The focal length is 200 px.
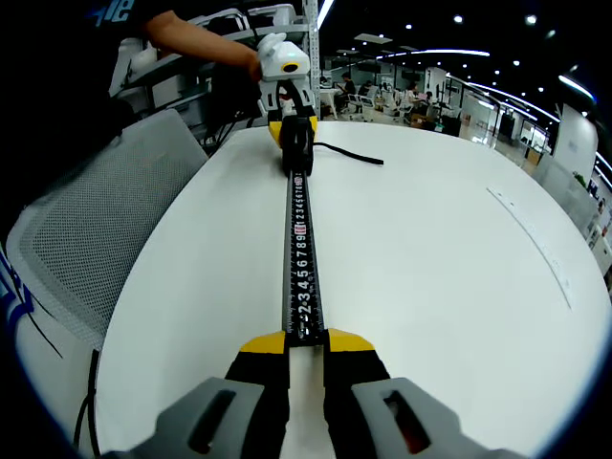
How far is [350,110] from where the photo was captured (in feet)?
13.345

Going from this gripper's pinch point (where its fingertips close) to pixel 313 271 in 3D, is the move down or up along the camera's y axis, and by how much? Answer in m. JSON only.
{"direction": "up", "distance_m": 0.035}

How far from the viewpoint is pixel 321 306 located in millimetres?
132

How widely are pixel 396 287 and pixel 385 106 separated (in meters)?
5.573

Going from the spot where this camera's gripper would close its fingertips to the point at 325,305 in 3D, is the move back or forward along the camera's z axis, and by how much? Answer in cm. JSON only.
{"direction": "forward", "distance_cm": 2.0}

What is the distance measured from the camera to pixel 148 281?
0.158 meters

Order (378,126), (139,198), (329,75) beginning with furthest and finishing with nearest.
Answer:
1. (329,75)
2. (378,126)
3. (139,198)

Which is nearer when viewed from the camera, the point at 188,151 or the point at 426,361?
the point at 426,361

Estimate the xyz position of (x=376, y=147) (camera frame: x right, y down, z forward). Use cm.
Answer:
(14.7, -19.5, 39.9)

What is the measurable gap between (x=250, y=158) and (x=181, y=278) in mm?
280

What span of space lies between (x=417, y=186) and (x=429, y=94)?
5839 millimetres

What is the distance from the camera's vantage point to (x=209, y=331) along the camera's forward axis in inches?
5.05

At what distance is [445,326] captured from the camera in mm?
122

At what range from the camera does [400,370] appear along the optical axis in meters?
0.104

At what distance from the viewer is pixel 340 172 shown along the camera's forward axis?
0.991 feet

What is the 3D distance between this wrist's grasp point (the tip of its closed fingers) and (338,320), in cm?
2.0

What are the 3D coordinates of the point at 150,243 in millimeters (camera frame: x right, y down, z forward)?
(-203, 9, 199)

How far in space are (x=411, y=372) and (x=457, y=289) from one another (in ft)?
0.297

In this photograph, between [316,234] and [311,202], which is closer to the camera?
[316,234]

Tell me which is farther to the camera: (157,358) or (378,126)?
(378,126)

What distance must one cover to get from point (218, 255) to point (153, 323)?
0.095 meters

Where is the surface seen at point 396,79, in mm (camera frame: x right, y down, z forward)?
(2348, -4248, 3884)

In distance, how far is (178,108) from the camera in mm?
1005

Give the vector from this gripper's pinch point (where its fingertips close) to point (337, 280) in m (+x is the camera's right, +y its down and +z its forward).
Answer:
(0.018, -0.025, 0.036)

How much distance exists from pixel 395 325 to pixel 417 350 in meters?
0.027

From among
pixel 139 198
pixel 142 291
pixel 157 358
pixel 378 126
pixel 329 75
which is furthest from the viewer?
pixel 329 75

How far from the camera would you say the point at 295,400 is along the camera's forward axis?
0.095 meters
